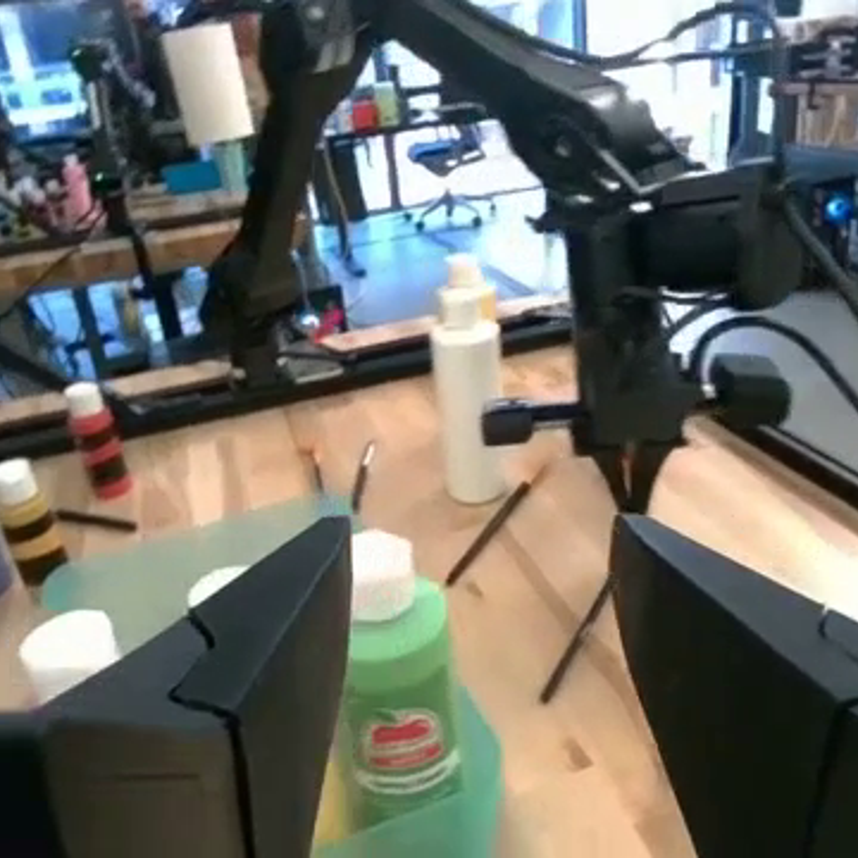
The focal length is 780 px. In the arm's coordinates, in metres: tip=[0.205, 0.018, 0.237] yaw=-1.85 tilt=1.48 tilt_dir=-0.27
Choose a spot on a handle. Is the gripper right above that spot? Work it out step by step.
Handle: pixel (568, 654)
Where the gripper would land: below the picture
Gap right in the picture ≈ 0.036 m
Gap up in the picture ≈ 0.254 m
Picture right, in the arm's axes = (cos(yaw), sin(yaw)) = (cos(-1.85), sin(-1.85)) = (-0.276, -0.961)
Picture up, in the arm's axes = (-sin(yaw), cos(yaw)) = (0.961, -0.276)
Move = gap right × picture right + gap up × picture up = 0.036 × (-0.276, -0.961) + 0.254 × (0.961, -0.276) = (0.234, -0.105) m
Target = tip + move = (0.205, 0.018) + (0.234, -0.105) = (0.439, -0.087) m
Distance to move = √(0.234² + (-0.105)²) = 0.256 m
Lined up (within 0.02 m)? 0.256 ≥ 0.02, so no
